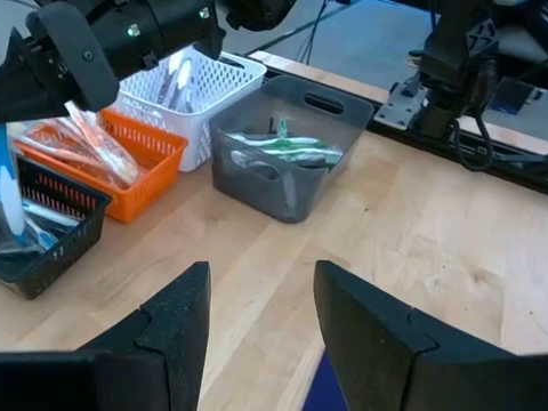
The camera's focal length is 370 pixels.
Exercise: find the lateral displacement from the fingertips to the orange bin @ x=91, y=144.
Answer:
6.1 in left.
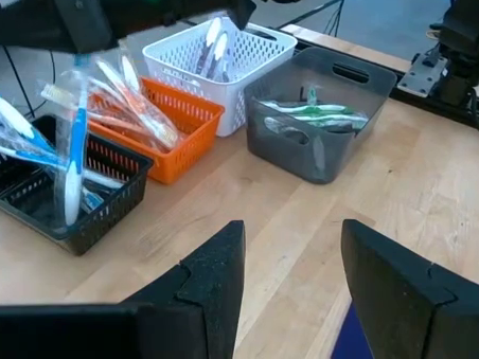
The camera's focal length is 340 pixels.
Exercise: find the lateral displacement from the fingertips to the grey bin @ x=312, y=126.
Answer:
1.7 in right.
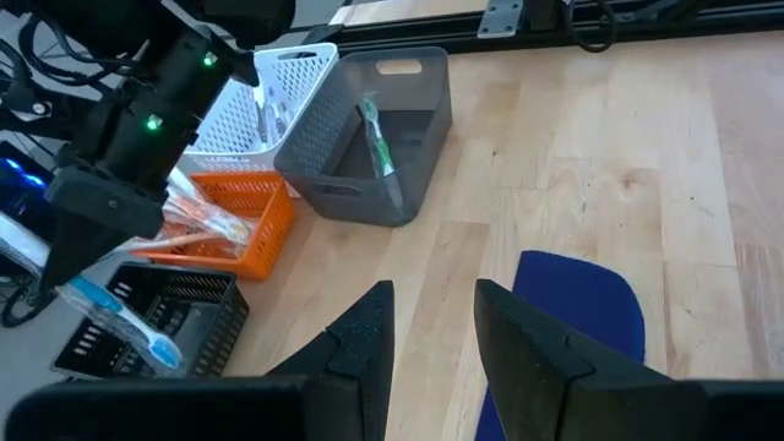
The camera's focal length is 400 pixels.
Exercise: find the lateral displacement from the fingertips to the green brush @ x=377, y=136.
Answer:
1.3 in left.
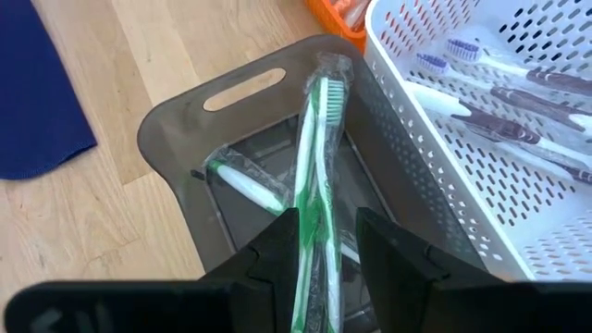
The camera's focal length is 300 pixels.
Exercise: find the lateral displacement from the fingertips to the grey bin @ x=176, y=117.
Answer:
3.3 in left.
